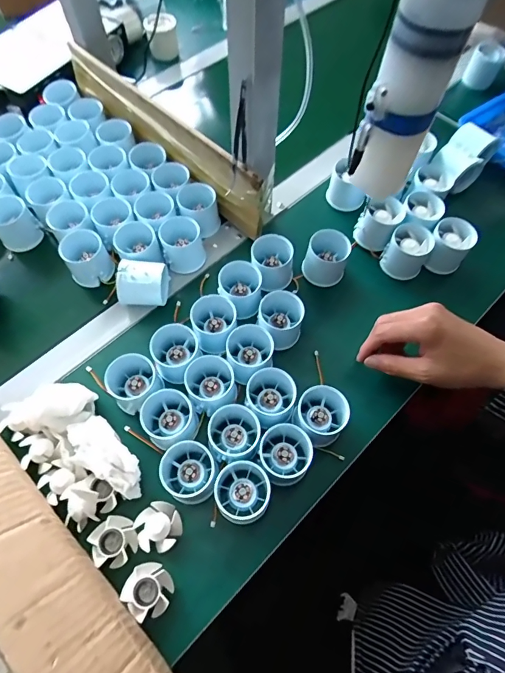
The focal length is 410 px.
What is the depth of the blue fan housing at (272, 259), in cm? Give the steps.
Edge pixels: (272, 233), (272, 291)
True size ≈ 7.2 cm
Apparent size = 291 - 233 = 58 px
Depth = focal length × true size / apparent size = 410 × 7.2 / 58 = 50.9 cm
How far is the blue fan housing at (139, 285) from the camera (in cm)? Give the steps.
Edge pixels: (115, 282), (169, 282)
True size ≈ 6.6 cm
Apparent size = 169 - 115 = 54 px
Depth = focal length × true size / apparent size = 410 × 6.6 / 54 = 50.1 cm
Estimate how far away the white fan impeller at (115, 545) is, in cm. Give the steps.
Edge pixels: (112, 515), (112, 569)
True size ≈ 5.2 cm
Apparent size = 569 - 515 = 54 px
Depth = focal length × true size / apparent size = 410 × 5.2 / 54 = 39.5 cm
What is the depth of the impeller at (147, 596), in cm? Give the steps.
Edge pixels: (128, 609), (170, 575)
True size ≈ 5.0 cm
Apparent size = √((170 - 128)² + (609 - 575)²) = 54 px
Depth = focal length × true size / apparent size = 410 × 5.0 / 54 = 38.0 cm
